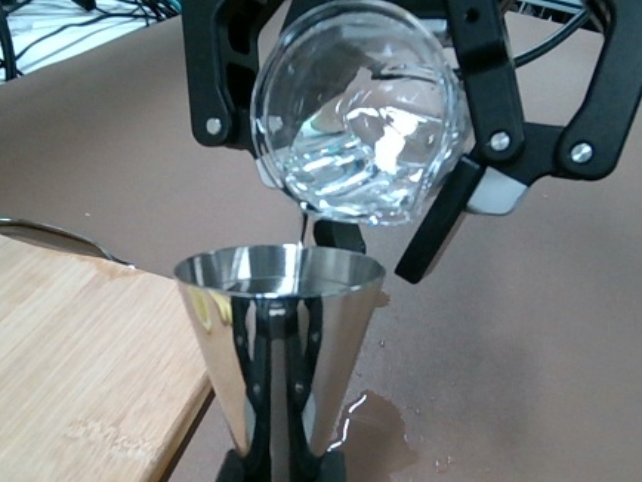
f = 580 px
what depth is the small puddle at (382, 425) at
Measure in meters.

0.250 m

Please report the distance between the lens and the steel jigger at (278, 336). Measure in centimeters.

11.1 cm

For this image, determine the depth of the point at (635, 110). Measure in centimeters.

15.0 cm

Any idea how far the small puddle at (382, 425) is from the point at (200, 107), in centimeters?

15.4 cm

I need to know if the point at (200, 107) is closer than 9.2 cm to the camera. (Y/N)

N

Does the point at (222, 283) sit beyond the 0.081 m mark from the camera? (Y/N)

Y

